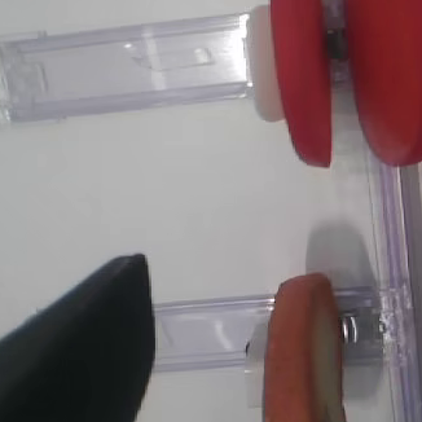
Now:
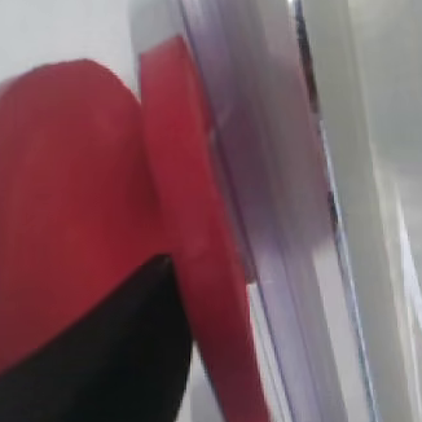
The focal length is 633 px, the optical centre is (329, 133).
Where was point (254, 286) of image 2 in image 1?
[371, 142]
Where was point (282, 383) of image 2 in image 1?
[383, 227]
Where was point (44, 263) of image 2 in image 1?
[311, 21]
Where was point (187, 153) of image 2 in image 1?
out of view
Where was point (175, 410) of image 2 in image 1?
on the gripper
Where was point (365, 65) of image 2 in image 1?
out of view
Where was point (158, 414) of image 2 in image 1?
on the gripper
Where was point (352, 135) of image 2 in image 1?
out of view
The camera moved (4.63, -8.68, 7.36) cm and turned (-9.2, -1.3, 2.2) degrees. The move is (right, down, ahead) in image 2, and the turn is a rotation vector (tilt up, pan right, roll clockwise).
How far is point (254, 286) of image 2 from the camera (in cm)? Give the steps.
Same point in image 1: (371, 142)
Lens distortion: small
With the camera's turn undone = (371, 142) rotated by (9.2, 1.3, -2.2) degrees = (384, 38)
Shift in y = 38 − 286 = -248 px
Pixels from centre = 38 − 133 = -95 px
Depth = (focal length × move down − pixels from centre × move ahead) ÷ shift = (633 × (-8.68) − (-95) × 7.36) ÷ (-248) = (-5494.44 − (-699.2)) ÷ (-248) = -4795.24 ÷ (-248) = 19.3 cm
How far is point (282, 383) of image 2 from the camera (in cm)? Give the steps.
Same point in image 1: (383, 227)
Lens distortion: small
With the camera's turn undone = (383, 227) rotated by (9.2, 1.3, -2.2) degrees = (398, 122)
Shift in y = 122 − 383 = -261 px
Pixels from centre = 122 − 133 = -11 px
Depth = (focal length × move down − pixels from centre × move ahead) ÷ shift = (633 × (-8.68) − (-11) × 7.36) ÷ (-261) = (-5494.44 − (-80.96)) ÷ (-261) = -5413.48 ÷ (-261) = 20.7 cm
